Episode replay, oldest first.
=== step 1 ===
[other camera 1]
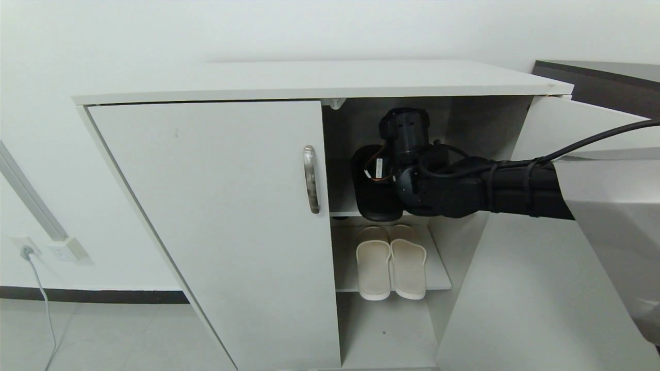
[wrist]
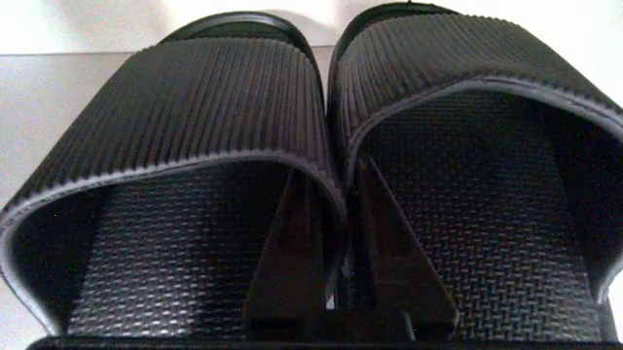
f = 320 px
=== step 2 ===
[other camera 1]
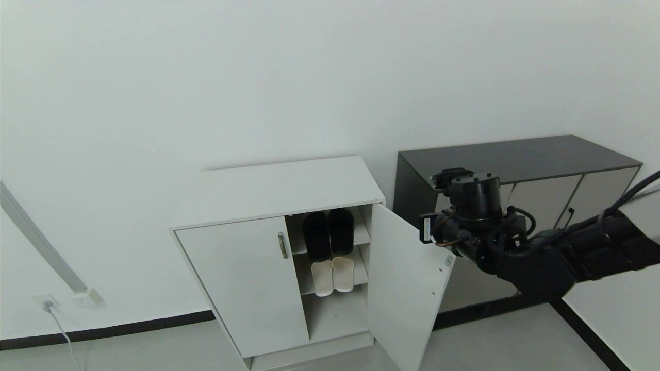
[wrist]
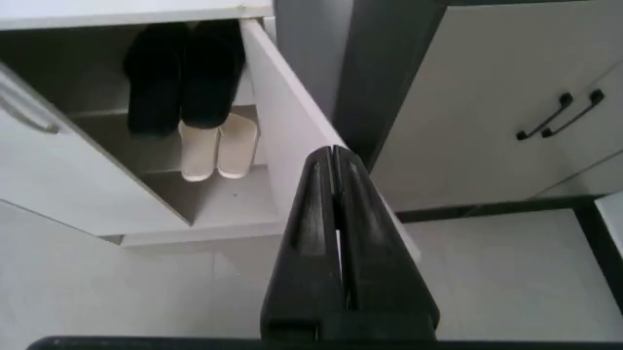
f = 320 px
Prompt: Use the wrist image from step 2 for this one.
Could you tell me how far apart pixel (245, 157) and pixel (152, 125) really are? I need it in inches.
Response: Roughly 10.7in

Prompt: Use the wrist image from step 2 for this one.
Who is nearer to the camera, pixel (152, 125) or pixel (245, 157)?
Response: Pixel (152, 125)

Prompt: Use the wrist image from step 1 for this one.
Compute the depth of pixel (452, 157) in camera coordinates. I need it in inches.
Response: Roughly 7.7in

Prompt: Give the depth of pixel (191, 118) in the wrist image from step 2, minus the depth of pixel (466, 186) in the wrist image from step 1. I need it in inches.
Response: 12.3in

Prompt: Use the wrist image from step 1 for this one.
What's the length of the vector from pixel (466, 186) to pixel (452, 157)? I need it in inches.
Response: Roughly 0.8in

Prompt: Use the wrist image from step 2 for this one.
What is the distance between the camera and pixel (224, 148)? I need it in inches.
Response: Roughly 29.4in

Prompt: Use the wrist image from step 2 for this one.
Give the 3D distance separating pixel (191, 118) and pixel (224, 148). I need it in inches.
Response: Roughly 9.6in

